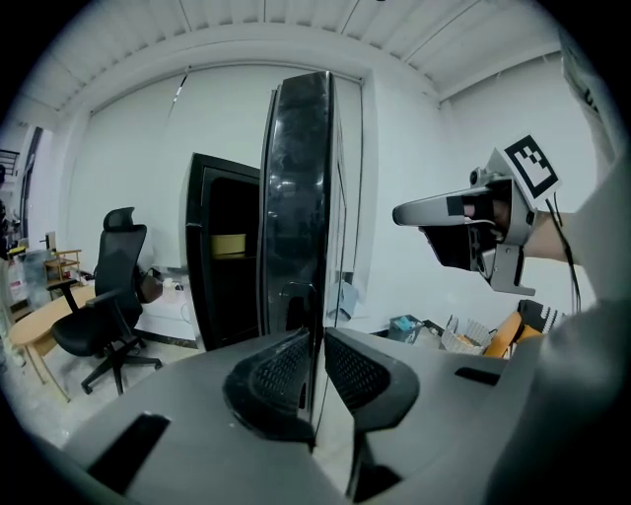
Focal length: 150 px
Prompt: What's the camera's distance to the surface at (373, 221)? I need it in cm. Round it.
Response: 105 cm.

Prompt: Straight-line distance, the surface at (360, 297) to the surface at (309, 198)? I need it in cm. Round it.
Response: 121 cm.

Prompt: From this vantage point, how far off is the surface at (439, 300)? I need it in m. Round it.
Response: 1.34 m.

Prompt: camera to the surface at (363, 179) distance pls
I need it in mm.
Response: 1142 mm.

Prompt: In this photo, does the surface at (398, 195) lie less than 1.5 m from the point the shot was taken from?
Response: Yes.

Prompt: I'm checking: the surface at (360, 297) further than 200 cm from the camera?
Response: No.

